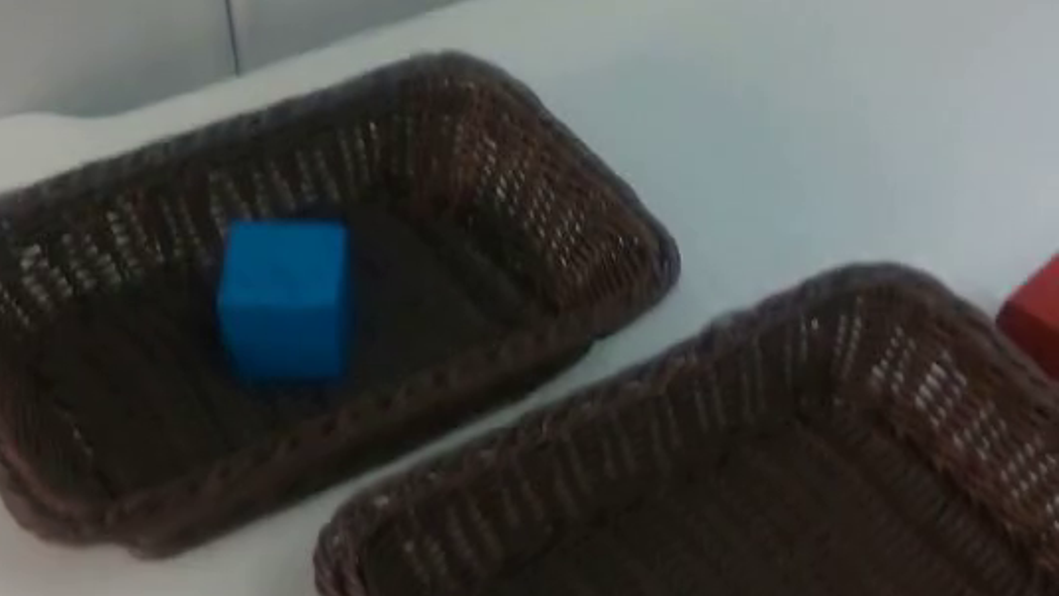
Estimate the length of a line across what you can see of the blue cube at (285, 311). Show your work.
Real size ≈ 7.1 cm
Edge pixels: (285, 220), (285, 385)
Apparent size = 385 − 220 = 165 px
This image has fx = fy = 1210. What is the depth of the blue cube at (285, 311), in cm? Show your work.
Distance from the camera = focal length × real size ÷ apparent size = 1210 × 7.1 ÷ 165 = 52.1 cm
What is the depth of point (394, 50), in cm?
72.3
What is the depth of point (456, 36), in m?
0.73
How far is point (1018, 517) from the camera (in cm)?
49.2
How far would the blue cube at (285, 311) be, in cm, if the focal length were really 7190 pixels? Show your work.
Distance from the camera = focal length × real size ÷ apparent size = 7190 × 7.1 ÷ 165 = 309.4 cm
